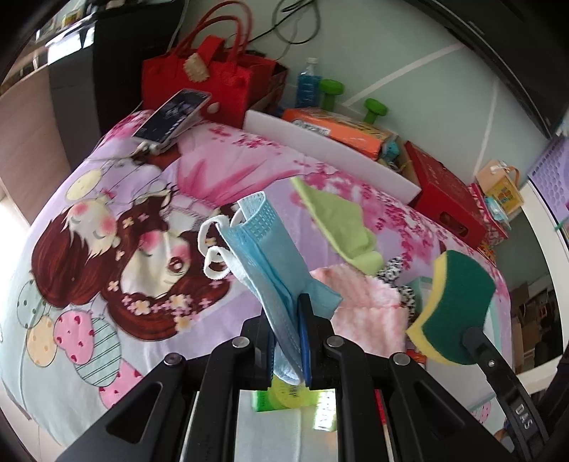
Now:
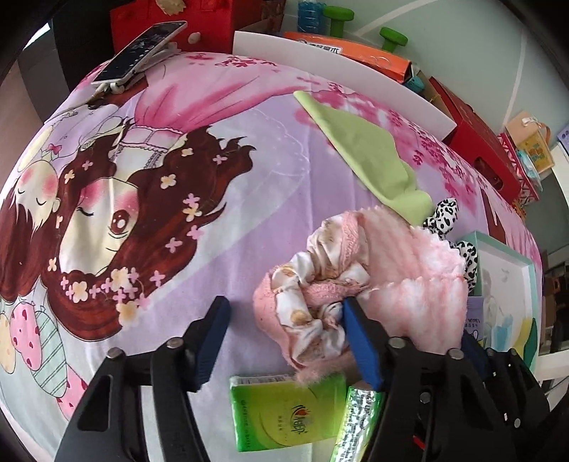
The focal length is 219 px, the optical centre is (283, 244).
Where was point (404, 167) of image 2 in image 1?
[367, 234]
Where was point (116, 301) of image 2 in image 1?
[174, 315]
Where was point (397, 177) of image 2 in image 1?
[359, 243]
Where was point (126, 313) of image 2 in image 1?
[182, 323]
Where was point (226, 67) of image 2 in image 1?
[241, 147]
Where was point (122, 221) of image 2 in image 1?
[178, 264]
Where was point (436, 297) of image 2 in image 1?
[375, 318]
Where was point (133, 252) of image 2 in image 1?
[188, 285]
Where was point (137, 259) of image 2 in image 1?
[191, 290]
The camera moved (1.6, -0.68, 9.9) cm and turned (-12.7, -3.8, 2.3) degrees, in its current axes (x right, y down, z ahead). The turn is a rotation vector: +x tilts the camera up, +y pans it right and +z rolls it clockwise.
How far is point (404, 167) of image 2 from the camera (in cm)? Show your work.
Same point in image 1: (367, 234)
Lens distortion: too large to triangulate
Depth by eye ≈ 20.7 cm
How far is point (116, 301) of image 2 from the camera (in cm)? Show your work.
Same point in image 1: (174, 315)
Lens distortion: too large to triangulate
Depth by eye ≈ 10.8 cm
